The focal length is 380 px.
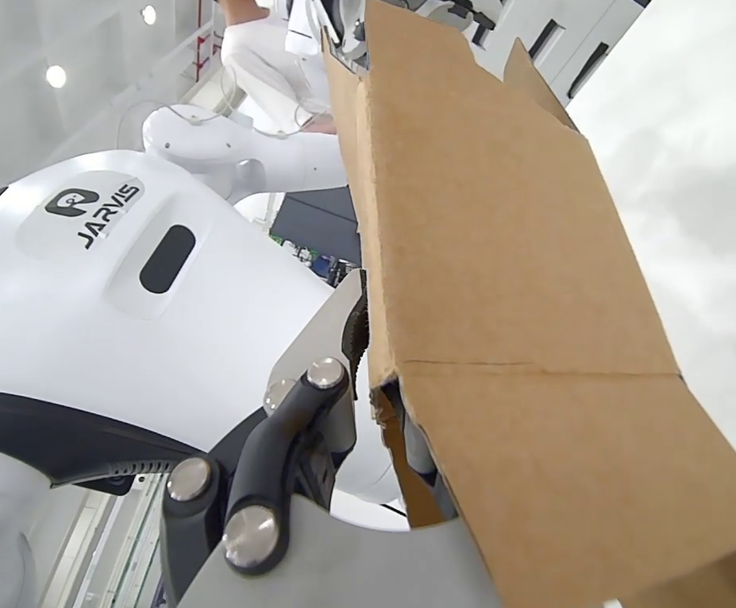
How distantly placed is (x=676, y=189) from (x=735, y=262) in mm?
119

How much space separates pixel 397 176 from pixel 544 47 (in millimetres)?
934

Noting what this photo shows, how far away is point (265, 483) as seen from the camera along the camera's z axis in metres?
0.067

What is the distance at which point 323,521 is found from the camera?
63 millimetres

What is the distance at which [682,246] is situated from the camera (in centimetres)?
35.7

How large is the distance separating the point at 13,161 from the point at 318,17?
16.157ft

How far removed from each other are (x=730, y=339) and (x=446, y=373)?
1.227ft

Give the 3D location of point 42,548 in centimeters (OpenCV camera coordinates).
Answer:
(-367.8, 276.0, 444.1)

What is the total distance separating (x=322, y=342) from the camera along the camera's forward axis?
101 mm

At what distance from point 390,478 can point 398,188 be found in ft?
1.302

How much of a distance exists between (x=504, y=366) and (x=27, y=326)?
0.313 m

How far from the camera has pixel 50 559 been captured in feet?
14.799

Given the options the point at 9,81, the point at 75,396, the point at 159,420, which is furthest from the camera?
the point at 9,81

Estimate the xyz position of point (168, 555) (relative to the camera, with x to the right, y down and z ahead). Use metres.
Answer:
(-0.033, 0.041, 0.065)

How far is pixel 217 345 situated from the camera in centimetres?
31.8

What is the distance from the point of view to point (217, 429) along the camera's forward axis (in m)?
0.321

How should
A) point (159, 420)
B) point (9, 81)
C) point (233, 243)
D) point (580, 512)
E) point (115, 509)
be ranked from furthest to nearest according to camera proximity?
point (115, 509)
point (9, 81)
point (233, 243)
point (159, 420)
point (580, 512)

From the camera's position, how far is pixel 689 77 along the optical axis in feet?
1.271

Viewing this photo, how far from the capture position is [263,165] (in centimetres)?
51.5

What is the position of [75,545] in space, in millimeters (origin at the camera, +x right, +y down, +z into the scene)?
(-3422, 2814, 4621)

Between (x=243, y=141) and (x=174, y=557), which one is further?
(x=243, y=141)

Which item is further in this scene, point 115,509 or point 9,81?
point 115,509

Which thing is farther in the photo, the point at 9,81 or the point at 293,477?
the point at 9,81
